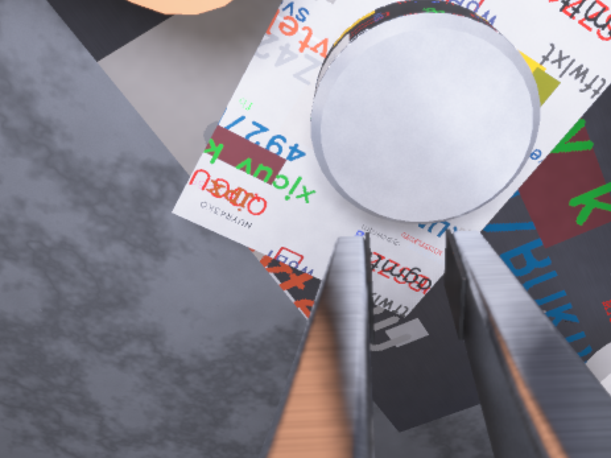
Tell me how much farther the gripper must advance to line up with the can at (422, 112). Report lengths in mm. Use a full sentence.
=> In the gripper's forward direction, the gap from the tips to the can at (422, 112) measures 68 millimeters.
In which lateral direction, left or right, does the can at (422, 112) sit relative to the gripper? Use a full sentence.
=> To grasp the can at (422, 112), the jaws have to slide right.
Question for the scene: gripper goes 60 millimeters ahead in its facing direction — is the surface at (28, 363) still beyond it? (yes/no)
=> Yes
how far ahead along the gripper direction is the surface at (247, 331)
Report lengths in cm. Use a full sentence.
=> Projected onto the approach axis, the distance from the fingertips to the surface at (247, 331) comes to 13.9 centimeters.
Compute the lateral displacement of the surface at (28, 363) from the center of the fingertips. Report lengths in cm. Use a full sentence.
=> The lateral shift required before the jaws line up with the surface at (28, 363) is 21.9 centimeters to the left.
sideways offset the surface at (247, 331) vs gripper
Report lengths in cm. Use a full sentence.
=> The horizontal offset in the image from the tool tip to the surface at (247, 331) is 7.9 centimeters to the left.
